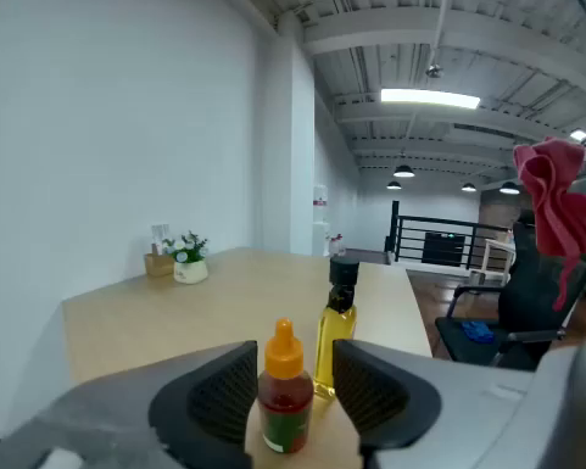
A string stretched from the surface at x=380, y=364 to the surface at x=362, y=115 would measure 361 centimetres.
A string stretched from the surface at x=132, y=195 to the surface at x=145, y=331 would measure 56 centimetres.
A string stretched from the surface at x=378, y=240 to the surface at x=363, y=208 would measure 99 centimetres.
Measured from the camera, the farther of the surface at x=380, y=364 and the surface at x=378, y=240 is the surface at x=378, y=240.
